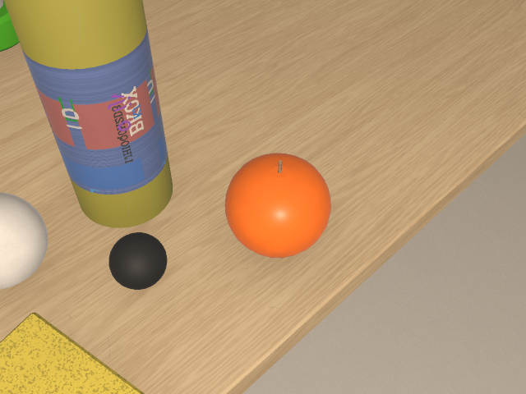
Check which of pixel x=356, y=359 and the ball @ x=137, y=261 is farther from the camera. pixel x=356, y=359
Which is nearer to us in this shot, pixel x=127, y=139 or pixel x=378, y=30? pixel x=127, y=139
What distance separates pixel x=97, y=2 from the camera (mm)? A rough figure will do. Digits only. 293
